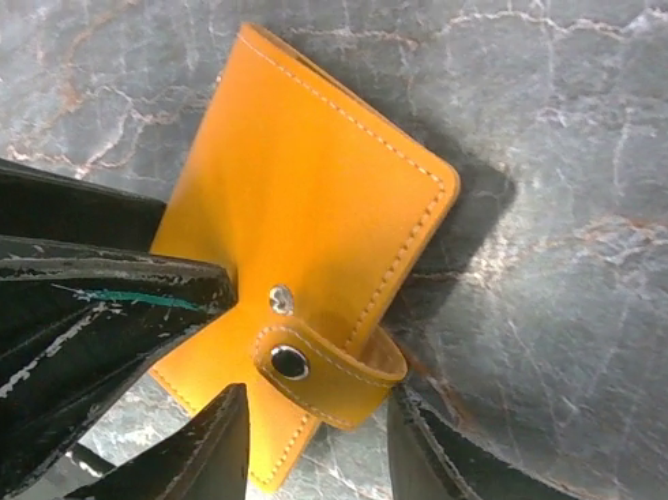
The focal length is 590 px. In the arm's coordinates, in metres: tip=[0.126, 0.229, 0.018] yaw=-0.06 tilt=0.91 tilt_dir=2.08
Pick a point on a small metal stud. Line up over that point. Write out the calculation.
Small metal stud: pixel (289, 361)
Going straight down, the gripper lands at: (317, 395)
Error right in the picture: about 0.000 m
Error up in the picture: about 0.011 m
Picture right, in the arm's axes = (cos(yaw), sin(yaw)) = (cos(-0.06), sin(-0.06)) = (0.998, -0.060)
Picture up, in the arm's axes = (-sin(yaw), cos(yaw)) = (0.060, 0.998)
Move = error right * picture right + error up * picture up = 0.000 * (0.998, -0.060) + 0.011 * (0.060, 0.998) = (0.001, 0.011) m
New position = tip + move = (0.126, 0.229) + (0.001, 0.011) = (0.127, 0.240) m
Length of the move = sqrt(0.001^2 + 0.011^2) = 0.011 m
Already lined up (within 0.02 m)? 0.011 < 0.02, so yes
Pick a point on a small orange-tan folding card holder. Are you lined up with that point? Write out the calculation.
Small orange-tan folding card holder: pixel (312, 198)
Going straight down, the gripper lands at: (317, 395)
Error right in the picture: about -0.003 m
Error up in the picture: about 0.049 m
Picture right, in the arm's axes = (cos(yaw), sin(yaw)) = (cos(-0.06), sin(-0.06)) = (0.998, -0.060)
Picture up, in the arm's axes = (-sin(yaw), cos(yaw)) = (0.060, 0.998)
Move = error right * picture right + error up * picture up = -0.003 * (0.998, -0.060) + 0.049 * (0.060, 0.998) = (0.000, 0.049) m
New position = tip + move = (0.126, 0.229) + (0.000, 0.049) = (0.126, 0.278) m
Length of the move = sqrt(0.000^2 + 0.049^2) = 0.049 m
Lined up (within 0.02 m)? 0.049 >= 0.02, so no
